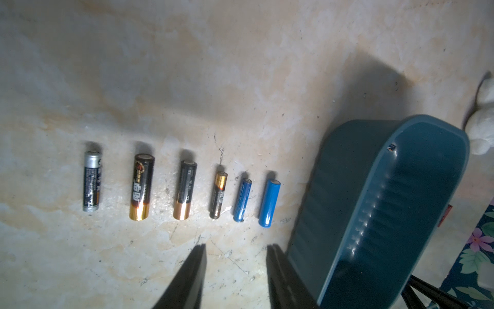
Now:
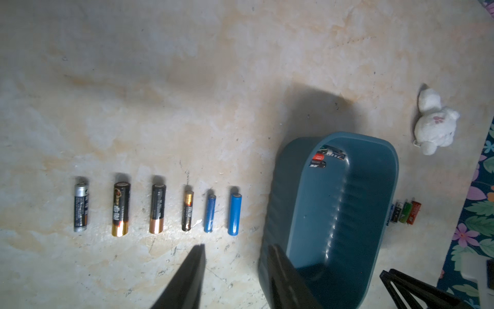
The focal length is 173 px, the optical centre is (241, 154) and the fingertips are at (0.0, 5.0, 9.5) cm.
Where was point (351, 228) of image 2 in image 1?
[388, 228]
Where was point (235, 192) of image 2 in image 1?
[272, 177]
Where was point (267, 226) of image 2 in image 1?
[301, 219]
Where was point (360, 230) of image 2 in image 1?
[399, 231]
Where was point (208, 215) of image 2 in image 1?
[241, 202]
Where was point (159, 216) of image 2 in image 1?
[187, 200]
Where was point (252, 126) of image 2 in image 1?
[301, 100]
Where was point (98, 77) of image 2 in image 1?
[119, 5]
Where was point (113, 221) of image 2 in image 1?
[132, 201]
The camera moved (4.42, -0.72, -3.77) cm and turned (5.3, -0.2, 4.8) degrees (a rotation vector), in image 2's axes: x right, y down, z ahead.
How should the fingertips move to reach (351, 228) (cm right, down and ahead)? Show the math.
Match in image 1: (388, 228)
Lens distortion: small
Without the rotation = (388, 228) rotated by (-5.3, 0.2, -4.8) degrees = (402, 235)
Disparity in x = 402 - 351 = 51 px
Pixels from centre = 402 - 241 = 161 px
Depth = (focal length * move right - pixels from centre * move ahead) / disparity = (173 * 4.42 - 161 * (-3.77)) / 51 = (764.66 - (-606.97)) / 51 = 1371.63 / 51 = 26.9 cm
Right of the camera: about 17.3 cm
Down from the camera: about 10.7 cm
From the fingertips = (right, down, depth) - fingertips = (17.3, 10.7, 26.9) - (0.0, 5.0, 9.5) = (17.3, 5.7, 17.4) cm
Between the fingers? no
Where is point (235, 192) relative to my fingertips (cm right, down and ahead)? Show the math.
Match in image 1: (272, 177)
Lens distortion: small
Without the rotation = (272, 177) rotated by (-5.3, 0.2, -4.8) degrees = (276, 191)
Disparity in x = 276 - 235 = 41 px
Pixels from centre = 276 - 241 = 35 px
Depth = (focal length * move right - pixels from centre * move ahead) / disparity = (173 * 4.42 - 35 * (-3.77)) / 41 = (764.66 - (-131.95)) / 41 = 896.61 / 41 = 21.9 cm
Right of the camera: about -0.8 cm
Down from the camera: about 4.4 cm
From the fingertips = (right, down, depth) - fingertips = (-0.8, 4.4, 21.9) - (0.0, 5.0, 9.5) = (-0.8, -0.6, 12.4) cm
Between the fingers? no
